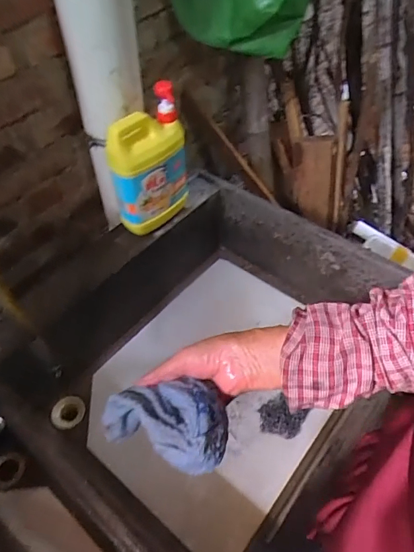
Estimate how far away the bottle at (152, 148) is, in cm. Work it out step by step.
Edge pixels: (168, 81), (136, 234)
Physical size ≈ 27.1 cm
Size in pixels = sqrt((168 - 136)^2 + (234 - 81)^2) = 156 px
Focal length ≈ 410 px
Depth = focal length * physical size / size in pixels = 410 * 27.1 / 156 = 71.2 cm
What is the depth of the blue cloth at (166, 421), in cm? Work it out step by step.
Edge pixels: (102, 424), (228, 424)
Physical size ≈ 11.5 cm
Size in pixels = 228 - 102 = 126 px
Depth = focal length * physical size / size in pixels = 410 * 11.5 / 126 = 37.4 cm
